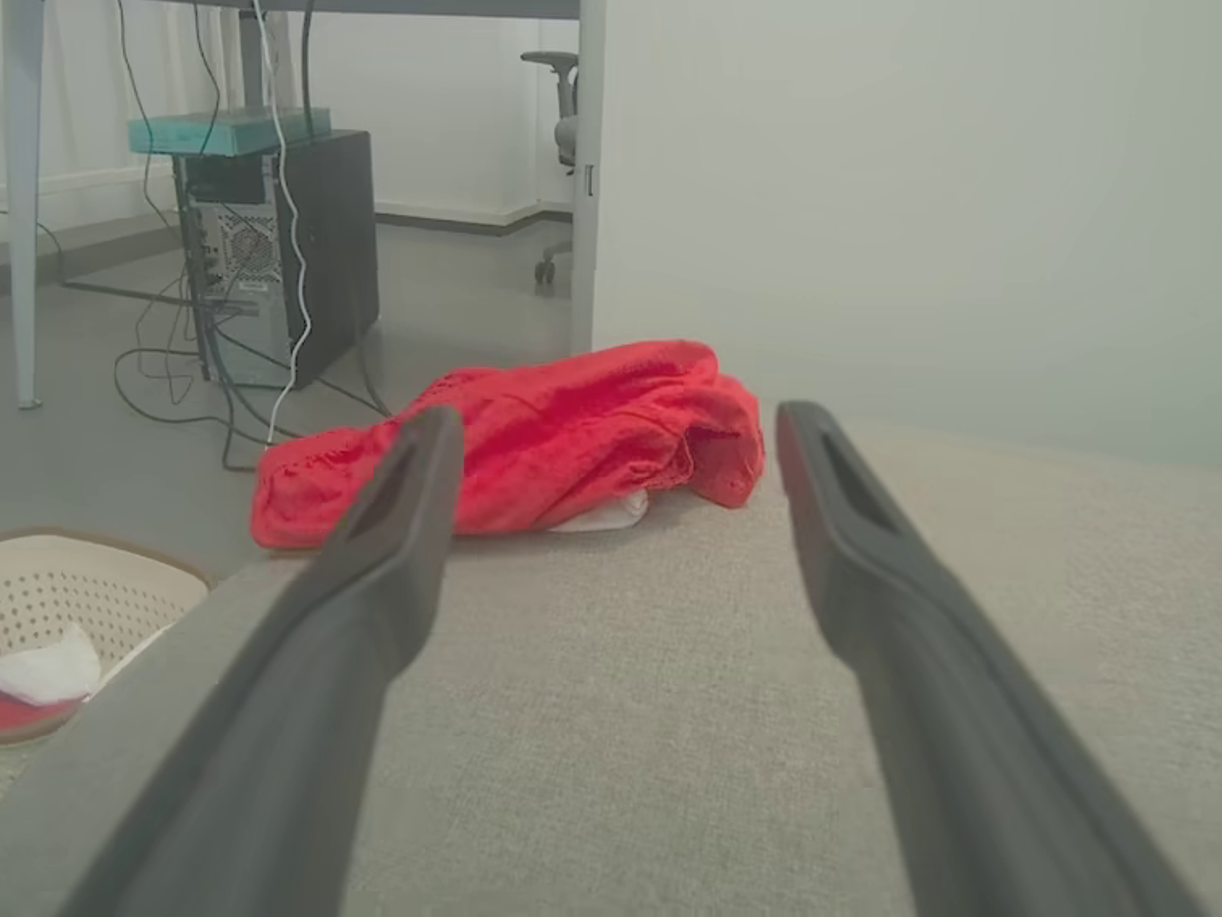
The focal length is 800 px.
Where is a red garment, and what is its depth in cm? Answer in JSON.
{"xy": [600, 426], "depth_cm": 38.9}
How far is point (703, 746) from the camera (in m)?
0.291
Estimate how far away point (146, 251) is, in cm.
229.4
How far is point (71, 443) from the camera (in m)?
1.292
